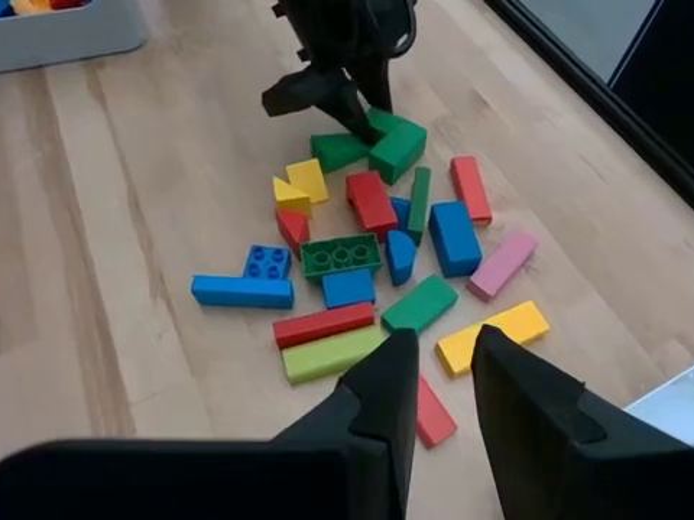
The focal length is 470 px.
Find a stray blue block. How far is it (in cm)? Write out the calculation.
Pixel: (456, 243)
Endpoints: (442, 202), (466, 274)
Apparent span = √((466 - 442)² + (274 - 202)²) = 76 px
Actual span ≈ 6.8 cm
Depth = focal length · actual span / apparent span = 470 · 6.8 / 76 = 42.1 cm
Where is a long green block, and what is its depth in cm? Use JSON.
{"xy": [324, 356], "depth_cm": 34.7}
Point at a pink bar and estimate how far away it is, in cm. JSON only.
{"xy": [508, 259], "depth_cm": 40.9}
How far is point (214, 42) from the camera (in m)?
0.55
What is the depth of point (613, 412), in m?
0.07
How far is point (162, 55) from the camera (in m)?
0.53
